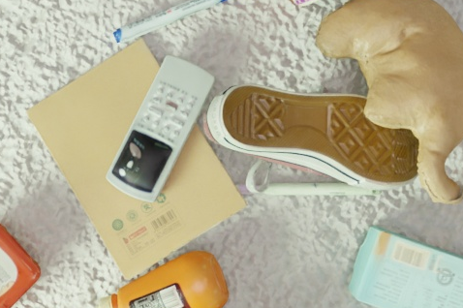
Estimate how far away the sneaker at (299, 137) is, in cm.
88.6
